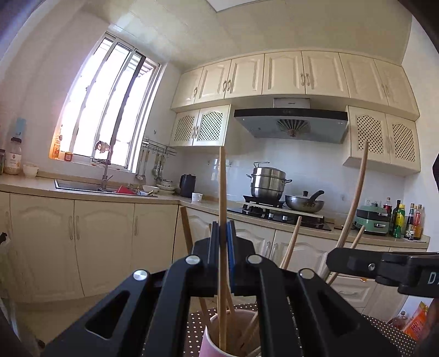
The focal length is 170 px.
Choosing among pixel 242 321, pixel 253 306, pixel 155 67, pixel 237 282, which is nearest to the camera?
pixel 237 282

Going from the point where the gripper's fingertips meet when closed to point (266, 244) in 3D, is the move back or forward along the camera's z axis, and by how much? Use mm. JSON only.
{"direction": "forward", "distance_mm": 861}

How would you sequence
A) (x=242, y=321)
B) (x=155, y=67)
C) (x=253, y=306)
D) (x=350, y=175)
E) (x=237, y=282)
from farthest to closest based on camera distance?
(x=155, y=67) > (x=350, y=175) > (x=253, y=306) > (x=242, y=321) > (x=237, y=282)

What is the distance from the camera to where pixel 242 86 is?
54.15 inches

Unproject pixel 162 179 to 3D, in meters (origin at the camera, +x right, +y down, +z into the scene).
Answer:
(-0.682, -0.057, 1.913)

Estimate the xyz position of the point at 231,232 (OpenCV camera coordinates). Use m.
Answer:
(0.007, 0.031, 0.107)

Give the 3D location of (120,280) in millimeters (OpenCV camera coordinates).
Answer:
(-716, 692, 913)

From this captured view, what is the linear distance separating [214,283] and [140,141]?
5.975 ft

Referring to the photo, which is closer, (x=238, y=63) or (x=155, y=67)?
(x=238, y=63)

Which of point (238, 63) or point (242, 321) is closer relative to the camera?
point (242, 321)

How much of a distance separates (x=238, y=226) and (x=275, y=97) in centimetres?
108.7

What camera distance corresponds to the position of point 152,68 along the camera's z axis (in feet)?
5.412

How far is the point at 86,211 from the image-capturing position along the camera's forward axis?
2.336 feet

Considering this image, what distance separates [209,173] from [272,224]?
3.851ft

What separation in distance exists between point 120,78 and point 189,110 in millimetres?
909

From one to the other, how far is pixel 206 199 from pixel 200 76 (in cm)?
145.0

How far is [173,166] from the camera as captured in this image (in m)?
2.034

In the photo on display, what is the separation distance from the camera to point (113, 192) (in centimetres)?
103.3

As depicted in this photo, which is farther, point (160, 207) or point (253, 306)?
point (160, 207)

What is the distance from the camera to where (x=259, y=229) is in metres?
1.029

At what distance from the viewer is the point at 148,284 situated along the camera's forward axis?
0.194ft

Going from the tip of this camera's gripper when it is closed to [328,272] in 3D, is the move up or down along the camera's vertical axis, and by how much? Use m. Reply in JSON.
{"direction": "down", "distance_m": 0.031}

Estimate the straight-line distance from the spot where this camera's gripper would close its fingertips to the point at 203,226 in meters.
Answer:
1.158

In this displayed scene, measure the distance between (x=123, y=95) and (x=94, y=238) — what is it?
56.27 inches

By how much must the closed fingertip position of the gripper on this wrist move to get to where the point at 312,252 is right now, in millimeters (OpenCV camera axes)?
(546, 375, 711)

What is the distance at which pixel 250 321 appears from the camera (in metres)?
0.141

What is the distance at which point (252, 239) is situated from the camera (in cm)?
104.2
